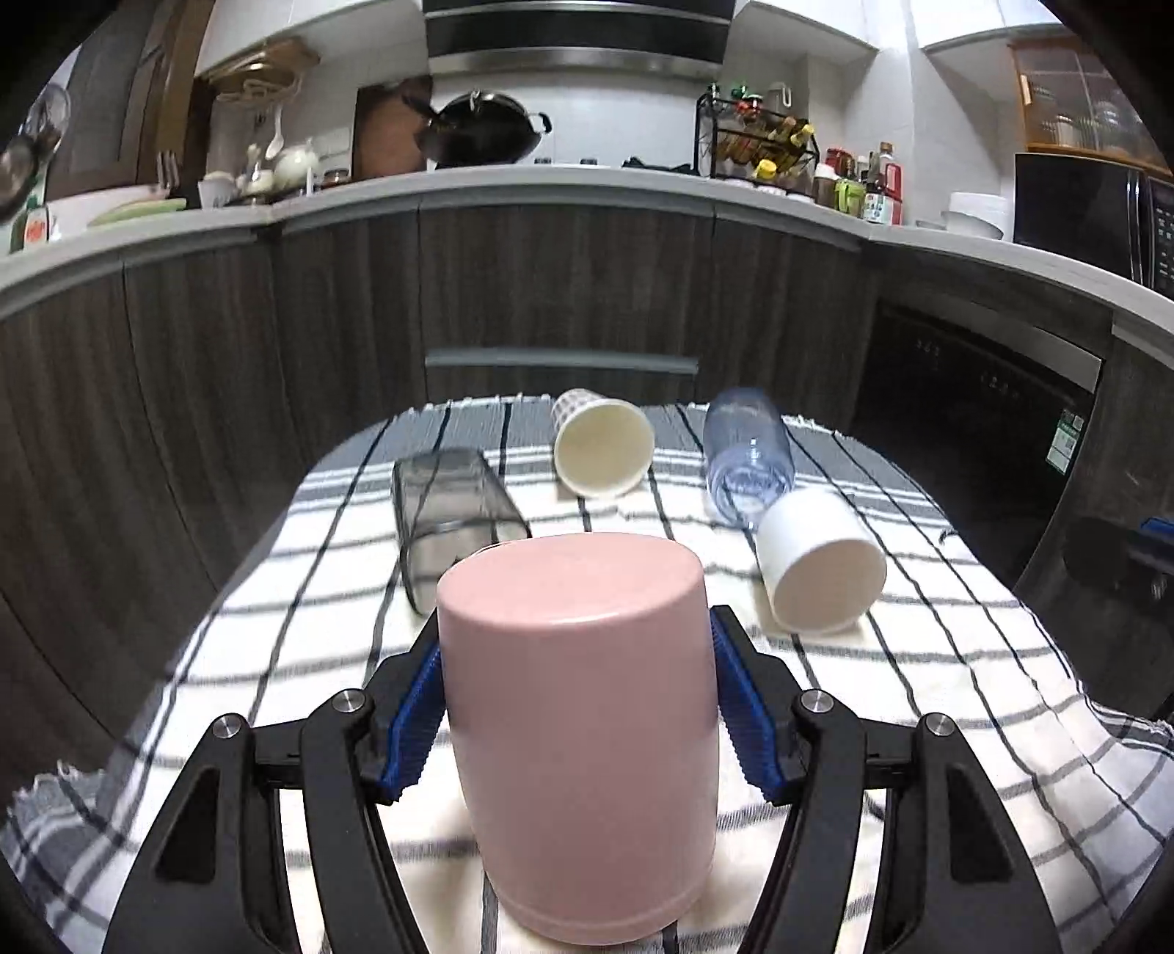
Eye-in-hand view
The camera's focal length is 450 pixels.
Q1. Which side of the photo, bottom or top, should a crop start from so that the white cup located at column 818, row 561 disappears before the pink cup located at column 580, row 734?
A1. top

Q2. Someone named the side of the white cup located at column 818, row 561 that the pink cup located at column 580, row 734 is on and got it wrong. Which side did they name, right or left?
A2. right

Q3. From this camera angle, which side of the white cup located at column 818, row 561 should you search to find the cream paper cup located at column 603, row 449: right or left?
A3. left

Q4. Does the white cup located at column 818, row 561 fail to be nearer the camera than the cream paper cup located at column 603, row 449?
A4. no

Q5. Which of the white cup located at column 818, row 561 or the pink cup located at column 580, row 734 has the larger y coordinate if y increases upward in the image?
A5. the white cup

